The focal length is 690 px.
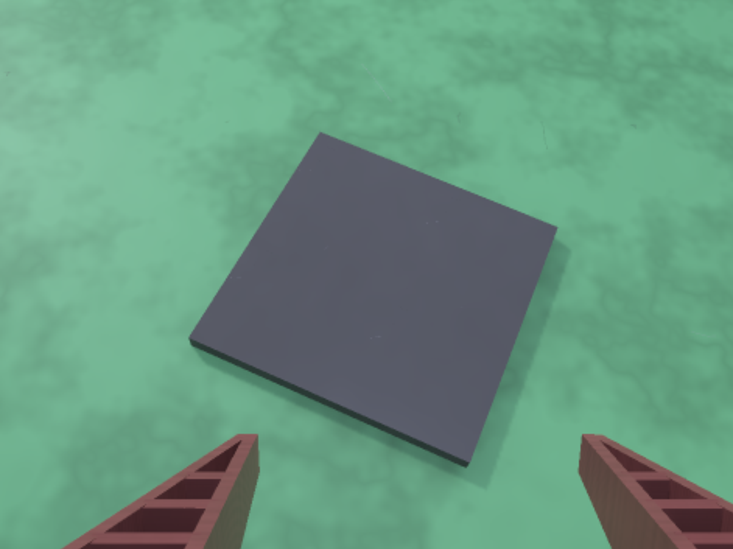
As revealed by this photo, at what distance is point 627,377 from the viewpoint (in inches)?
9.12

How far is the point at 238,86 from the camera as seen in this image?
0.28 m

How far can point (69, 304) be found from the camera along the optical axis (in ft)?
0.76

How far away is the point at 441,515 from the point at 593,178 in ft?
0.48

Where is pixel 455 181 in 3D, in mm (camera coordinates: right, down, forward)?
(34, -36, 269)

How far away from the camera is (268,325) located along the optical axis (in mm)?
225

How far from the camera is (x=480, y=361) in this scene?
0.22 m

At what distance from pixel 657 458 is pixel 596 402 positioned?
0.03m

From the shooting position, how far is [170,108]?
0.905ft

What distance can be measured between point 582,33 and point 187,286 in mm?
210

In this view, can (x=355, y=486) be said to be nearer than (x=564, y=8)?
Yes

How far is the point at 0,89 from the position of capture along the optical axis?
274 mm

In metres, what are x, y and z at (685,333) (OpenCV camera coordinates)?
(0.113, 0.021, 0.242)

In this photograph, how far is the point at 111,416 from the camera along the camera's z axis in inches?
8.35

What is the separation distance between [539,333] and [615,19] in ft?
0.56
